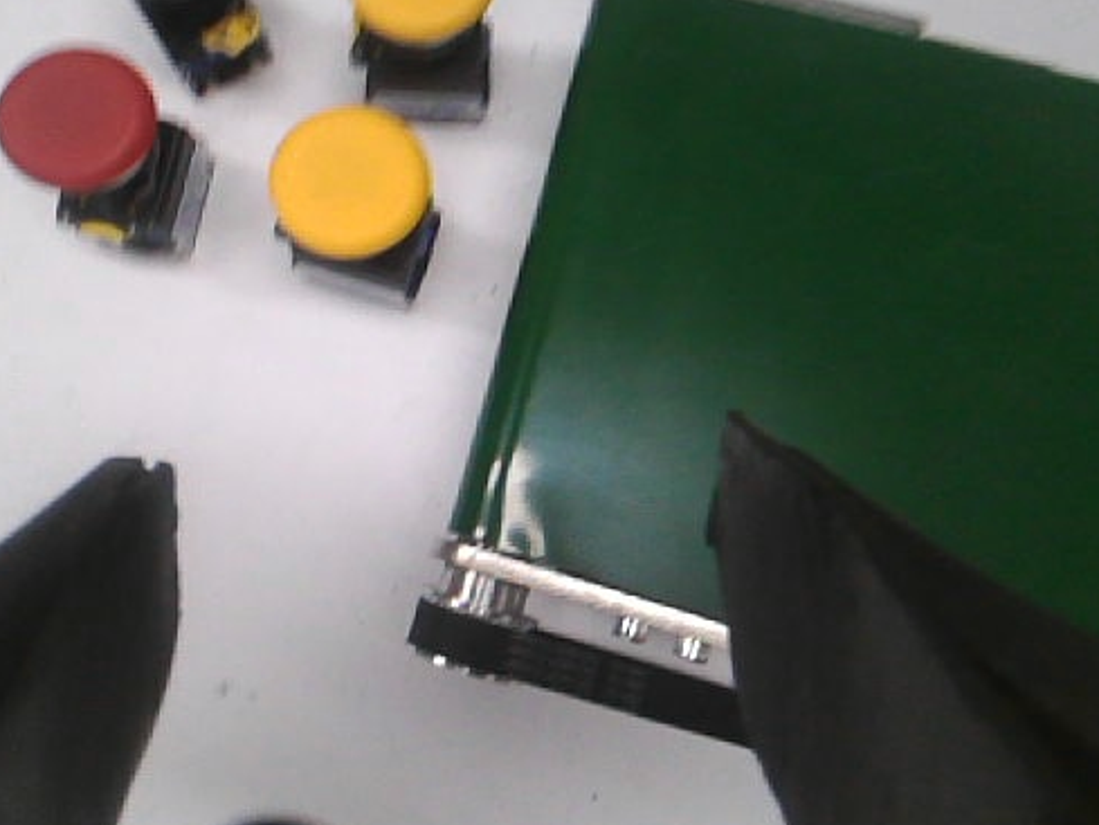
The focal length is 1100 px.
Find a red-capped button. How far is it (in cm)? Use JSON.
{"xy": [77, 111], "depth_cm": 26.6}
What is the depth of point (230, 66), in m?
0.335
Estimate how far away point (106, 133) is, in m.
0.265
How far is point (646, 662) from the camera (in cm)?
24.8
